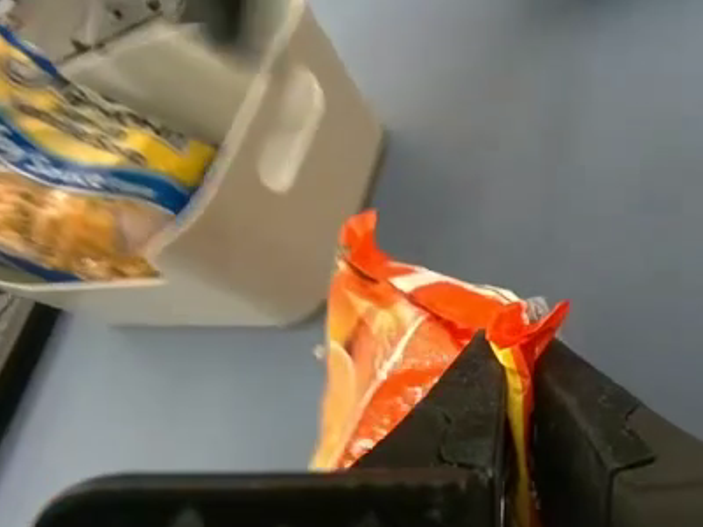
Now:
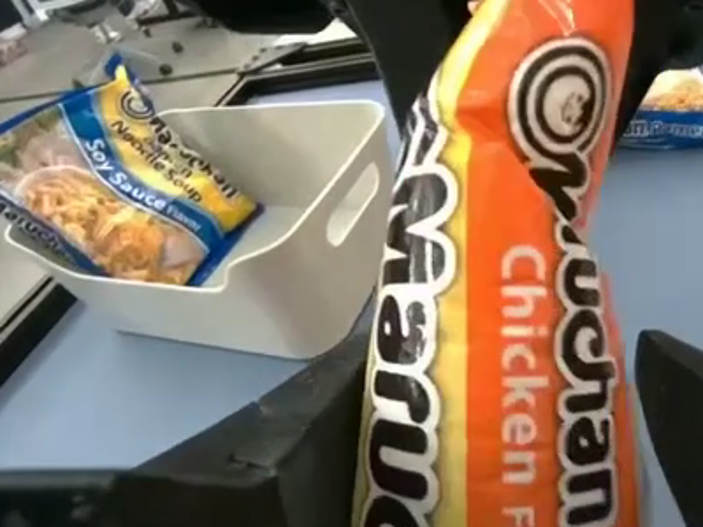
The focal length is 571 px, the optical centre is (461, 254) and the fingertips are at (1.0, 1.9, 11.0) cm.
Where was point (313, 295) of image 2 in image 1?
[276, 254]
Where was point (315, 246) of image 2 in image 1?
[253, 197]
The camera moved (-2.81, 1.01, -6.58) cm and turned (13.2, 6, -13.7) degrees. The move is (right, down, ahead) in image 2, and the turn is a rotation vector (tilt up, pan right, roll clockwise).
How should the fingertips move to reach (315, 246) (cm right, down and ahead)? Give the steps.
In image 1: (253, 197)
Lens distortion: small
Corrected for the turn = (253, 197) rotated by (-13.2, -6, 13.7) degrees = (189, 271)
Shift in x = 189 - 315 = -126 px
Pixels from centre = 189 - 461 = -272 px
Depth = (focal length · move right - pixels from centre · move ahead) / shift = (571 · (-2.81) - (-272) · (-6.58)) / (-126) = (-1604.51 - 1789.76) / (-126) = -3394.27 / (-126) = 26.9 cm
Right of the camera = (x - centre x) · depth / focal length = (315 - 461) · 26.9 / 571 = -6.9 cm
Down from the camera = (y - centre y) · depth / focal length = (246 - 254) · 26.9 / 571 = -0.4 cm
From the fingertips = (right, down, depth) - fingertips = (-6.9, -0.4, 26.9) - (1.0, 1.9, 11.0) = (-7.9, -2.3, 15.9) cm
Is that point where the fingertips would close? no
